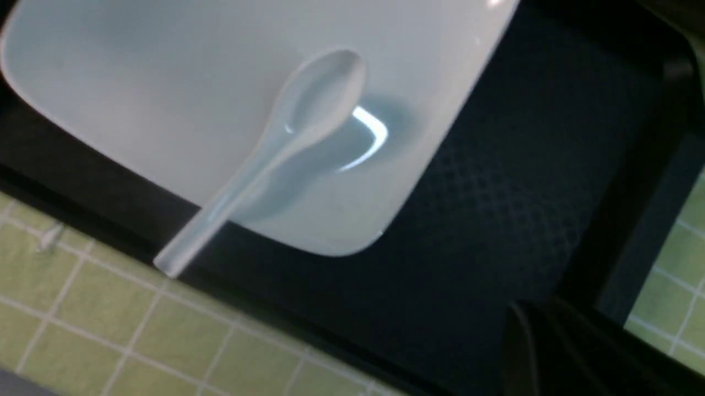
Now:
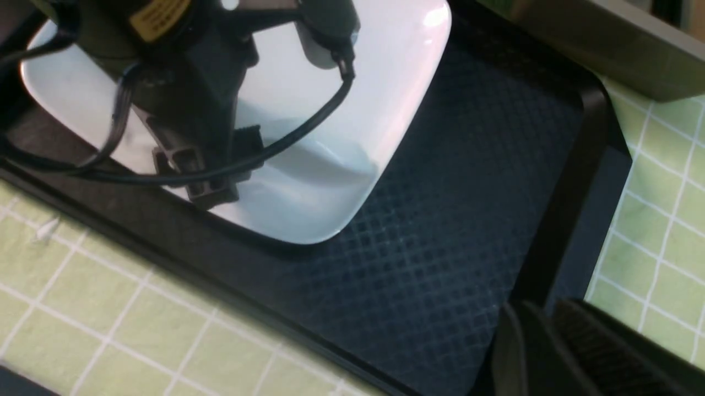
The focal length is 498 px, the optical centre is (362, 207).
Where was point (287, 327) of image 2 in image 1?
[316, 337]
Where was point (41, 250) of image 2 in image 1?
[47, 260]
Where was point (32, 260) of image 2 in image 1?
[38, 271]
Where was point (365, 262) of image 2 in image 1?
[399, 262]
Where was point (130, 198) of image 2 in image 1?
[137, 198]
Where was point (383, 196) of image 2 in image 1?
[421, 186]
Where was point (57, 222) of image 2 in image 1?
[61, 228]
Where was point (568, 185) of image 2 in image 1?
[633, 170]
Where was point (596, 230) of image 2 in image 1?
[660, 229]
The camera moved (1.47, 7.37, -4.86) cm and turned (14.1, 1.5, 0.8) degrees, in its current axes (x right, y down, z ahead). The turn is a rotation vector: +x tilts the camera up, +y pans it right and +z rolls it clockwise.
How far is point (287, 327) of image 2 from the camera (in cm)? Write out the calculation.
Same point in image 1: (316, 337)
Lens distortion: small
With the camera's turn undone = (316, 337) rotated by (-14.1, -1.5, -0.8) degrees = (300, 481)
Disparity in y = 481 - 327 = 154 px
Pixels from centre = 481 - 207 = 274 px
Depth = (focal length · move down - pixels from centre · move ahead) / disparity = (498 · 7.37 - 274 · (-4.86)) / 154 = (3670.26 - (-1331.64)) / 154 = 5001.9 / 154 = 32.5 cm
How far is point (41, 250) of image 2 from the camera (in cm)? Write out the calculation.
Same point in image 1: (47, 260)
Lens distortion: small
With the camera's turn undone = (47, 260) rotated by (-14.1, -1.5, -0.8) degrees = (10, 397)
Disparity in y = 397 - 250 = 147 px
Pixels from centre = 397 - 207 = 190 px
Depth = (focal length · move down - pixels from centre · move ahead) / disparity = (498 · 7.37 - 190 · (-4.86)) / 147 = (3670.26 - (-923.4)) / 147 = 4593.66 / 147 = 31.2 cm
